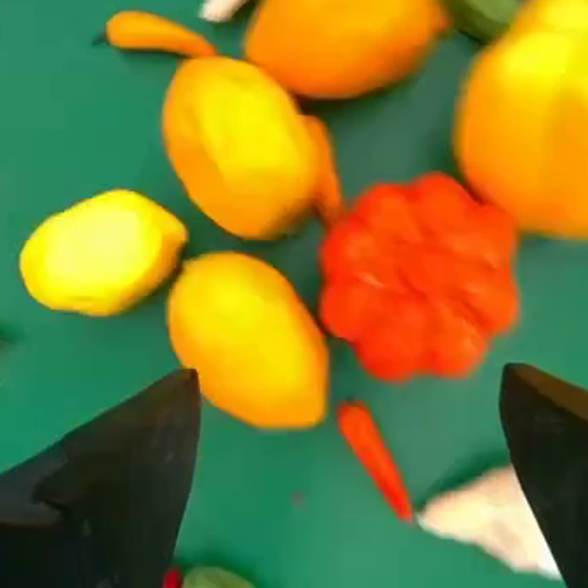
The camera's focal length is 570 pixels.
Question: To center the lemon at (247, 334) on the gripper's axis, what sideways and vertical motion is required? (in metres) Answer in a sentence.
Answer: The sideways and vertical offset from the gripper's axis to the lemon at (247, 334) is 0.024 metres to the left and 0.033 metres down.

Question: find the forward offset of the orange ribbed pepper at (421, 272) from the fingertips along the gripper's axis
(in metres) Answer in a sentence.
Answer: Along where the gripper points, the separation between its tips and the orange ribbed pepper at (421, 272) is 0.104 metres.

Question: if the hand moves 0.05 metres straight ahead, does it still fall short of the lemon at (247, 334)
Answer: Yep.

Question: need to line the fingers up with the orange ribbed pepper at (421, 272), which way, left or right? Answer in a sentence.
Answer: In the photo, the orange ribbed pepper at (421, 272) is found to the right of the gripper.

